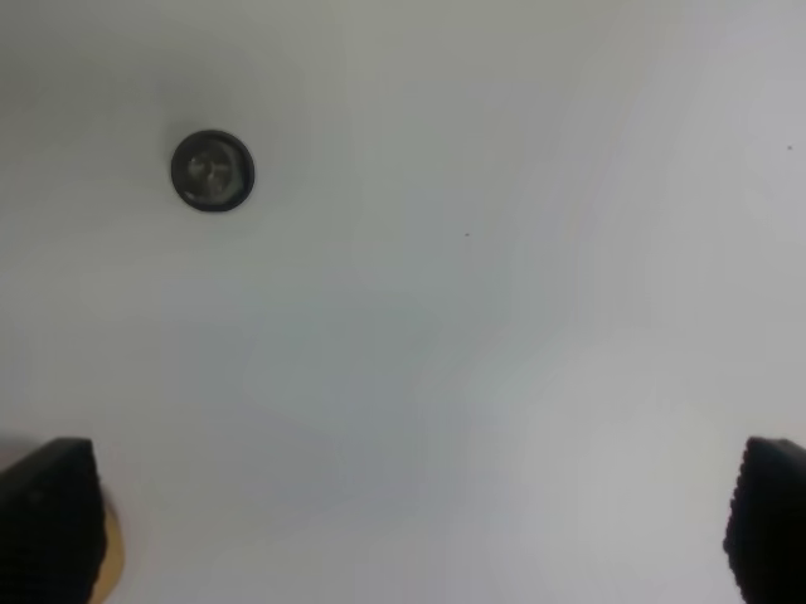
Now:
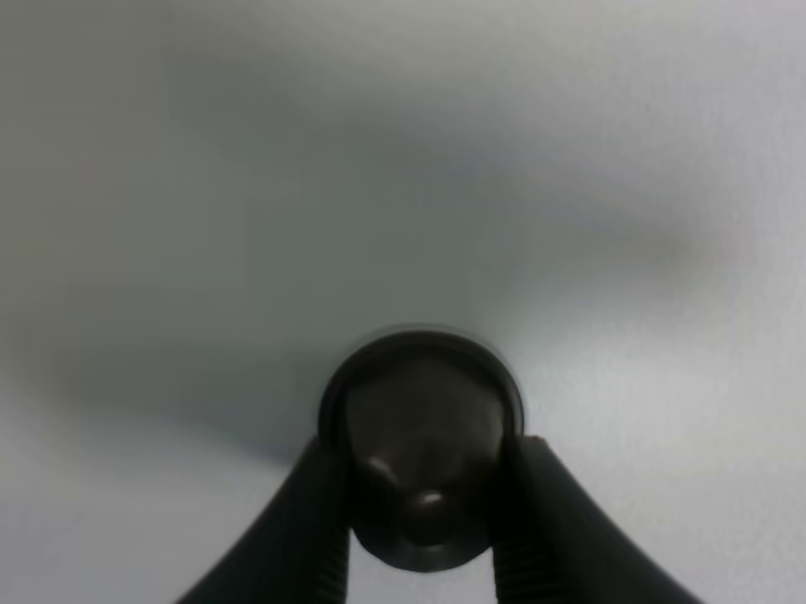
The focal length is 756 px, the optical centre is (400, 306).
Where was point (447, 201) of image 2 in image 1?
[223, 92]
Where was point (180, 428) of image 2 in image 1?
[136, 198]
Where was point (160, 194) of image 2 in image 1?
[118, 104]
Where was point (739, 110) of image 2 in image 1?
[318, 45]
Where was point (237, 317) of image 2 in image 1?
[152, 148]
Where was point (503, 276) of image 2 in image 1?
[249, 118]
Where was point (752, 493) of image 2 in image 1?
[367, 194]
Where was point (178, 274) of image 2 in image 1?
[128, 134]
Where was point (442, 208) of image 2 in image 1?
[221, 95]
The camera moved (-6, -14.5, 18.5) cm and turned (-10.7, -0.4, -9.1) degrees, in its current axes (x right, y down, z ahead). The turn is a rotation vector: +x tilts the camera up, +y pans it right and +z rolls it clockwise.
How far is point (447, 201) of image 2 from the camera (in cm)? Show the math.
Same point in image 1: (223, 92)
Lens distortion: small
Without the rotation = (223, 92) rotated by (10.7, 0.4, 9.1) degrees = (265, -98)
Shift in y = -98 - 201 = -299 px
Pixels from centre = -98 - 306 = -404 px
Depth = (focal length * move down - pixels from centre * move ahead) / shift = (756 * (-14.5) - (-404) * 18.5) / (-299) = (-10962 - (-7474)) / (-299) = -3488 / (-299) = 11.7 cm
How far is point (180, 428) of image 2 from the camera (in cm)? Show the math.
Same point in image 1: (136, 198)
Lens distortion: small
Without the rotation = (136, 198) rotated by (10.7, 0.4, 9.1) degrees = (161, 6)
Shift in y = 6 - 428 = -422 px
Pixels from centre = 6 - 306 = -300 px
Depth = (focal length * move down - pixels from centre * move ahead) / shift = (756 * (-14.5) - (-300) * 18.5) / (-422) = (-10962 - (-5550)) / (-422) = -5412 / (-422) = 12.8 cm
